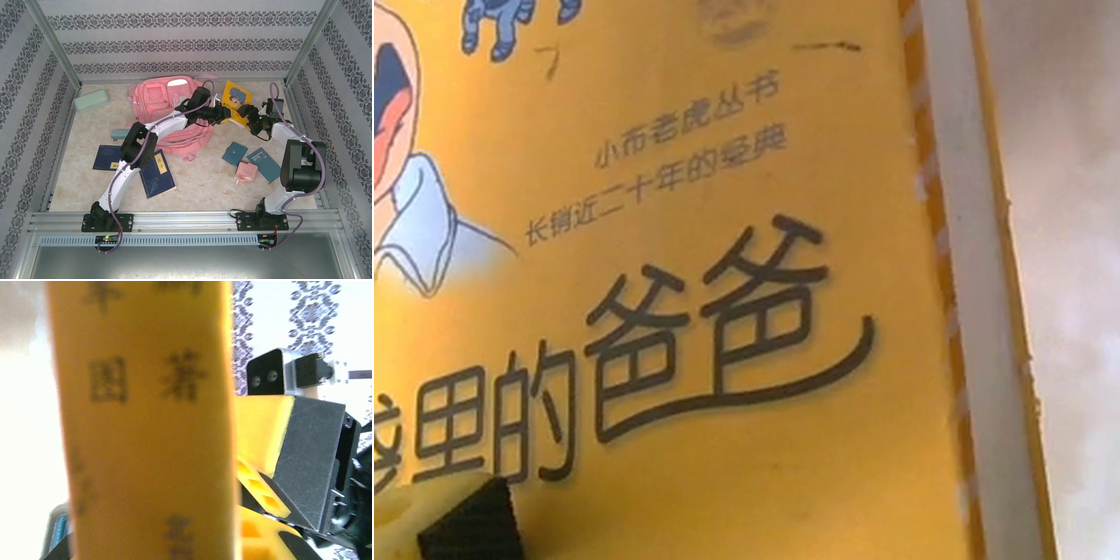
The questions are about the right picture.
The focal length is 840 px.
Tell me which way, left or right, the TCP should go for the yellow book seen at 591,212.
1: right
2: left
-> 2
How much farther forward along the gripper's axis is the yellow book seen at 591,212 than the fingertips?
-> 1.0cm
